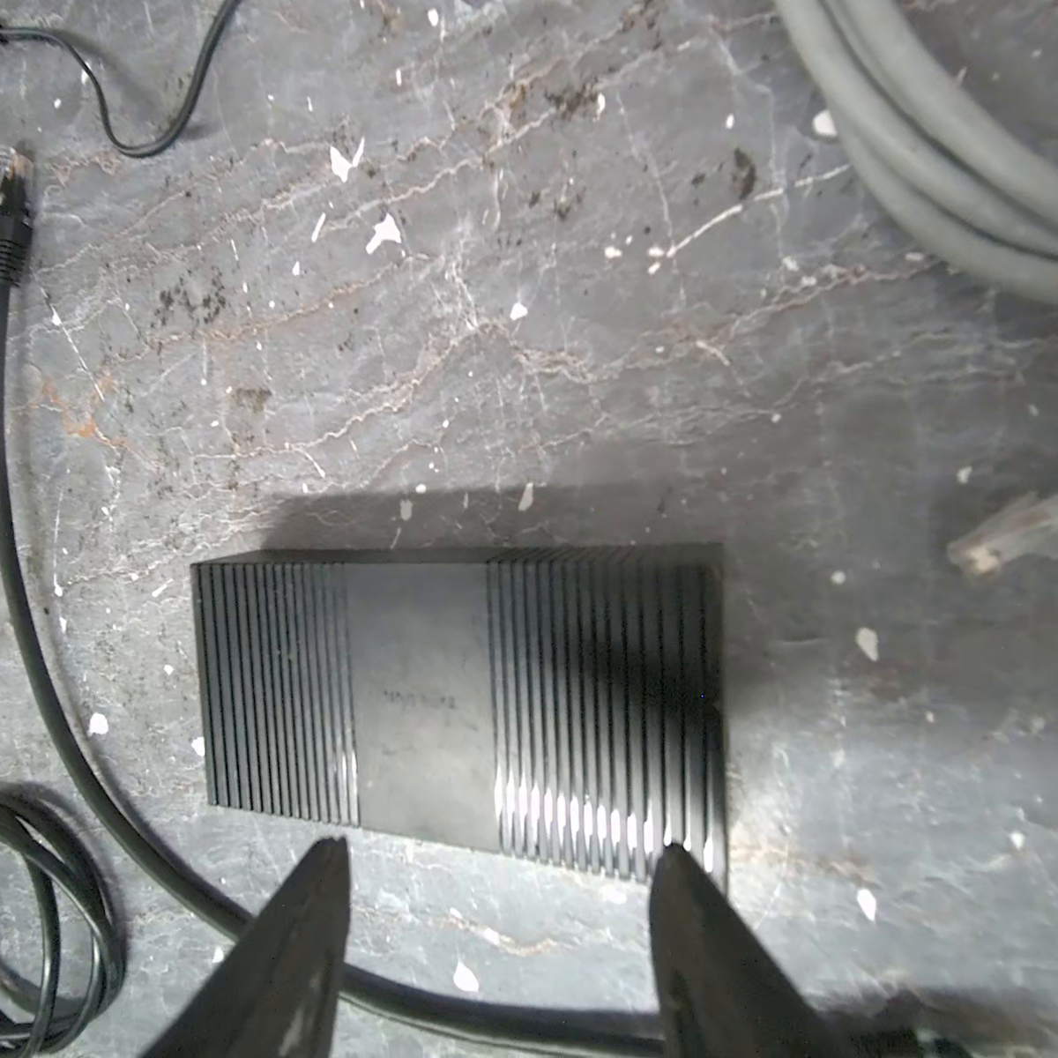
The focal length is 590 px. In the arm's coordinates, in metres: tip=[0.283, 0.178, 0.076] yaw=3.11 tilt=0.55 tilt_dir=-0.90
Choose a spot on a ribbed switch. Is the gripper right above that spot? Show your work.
Ribbed switch: pixel (459, 697)
Where the gripper would land: (561, 762)
Gap right in the picture ≈ -0.024 m
Gap up in the picture ≈ 0.011 m
Picture right, in the arm's axes = (cos(yaw), sin(yaw)) = (cos(3.11), sin(3.11)) = (-1.000, 0.032)
Picture up, in the arm's axes = (-sin(yaw), cos(yaw)) = (-0.032, -1.000)
Move = gap right × picture right + gap up × picture up = -0.024 × (-1.000, 0.032) + 0.011 × (-0.032, -1.000) = (0.024, -0.012) m
Goal = tip + move = (0.283, 0.178) + (0.024, -0.012) = (0.307, 0.166) m
Length of the move = √(0.024² + (-0.012)²) = 0.027 m
Lined up (within 0.02 m)? 0.027 ≥ 0.02, so no
